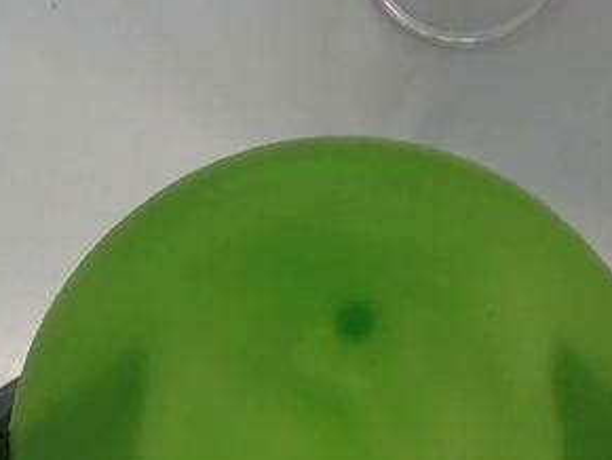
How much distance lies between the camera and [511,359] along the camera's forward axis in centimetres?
8.6

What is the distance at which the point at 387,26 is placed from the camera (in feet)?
0.84

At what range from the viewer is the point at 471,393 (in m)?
0.09

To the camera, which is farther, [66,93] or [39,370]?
[66,93]

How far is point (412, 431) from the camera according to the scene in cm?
8.6

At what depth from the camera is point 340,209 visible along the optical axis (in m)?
0.09

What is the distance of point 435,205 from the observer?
0.09m

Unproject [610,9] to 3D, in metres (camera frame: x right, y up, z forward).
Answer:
(0.094, 0.068, 0.249)

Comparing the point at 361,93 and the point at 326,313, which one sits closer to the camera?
the point at 326,313

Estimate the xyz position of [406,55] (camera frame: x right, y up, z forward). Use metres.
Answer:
(0.031, 0.054, 0.256)

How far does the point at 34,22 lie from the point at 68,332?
199 millimetres

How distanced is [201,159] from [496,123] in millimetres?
93

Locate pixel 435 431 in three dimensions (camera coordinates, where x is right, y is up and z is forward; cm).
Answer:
(1.4, -2.1, 8.6)

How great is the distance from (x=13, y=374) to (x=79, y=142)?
79mm

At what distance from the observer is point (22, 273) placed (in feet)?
0.89

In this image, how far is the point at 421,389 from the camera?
0.283ft

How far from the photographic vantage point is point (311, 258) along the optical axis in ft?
0.29

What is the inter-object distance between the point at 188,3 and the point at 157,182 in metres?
0.06

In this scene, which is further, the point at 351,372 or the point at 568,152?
the point at 568,152

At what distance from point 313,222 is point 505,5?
0.19 m

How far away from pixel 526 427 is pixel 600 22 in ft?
0.64
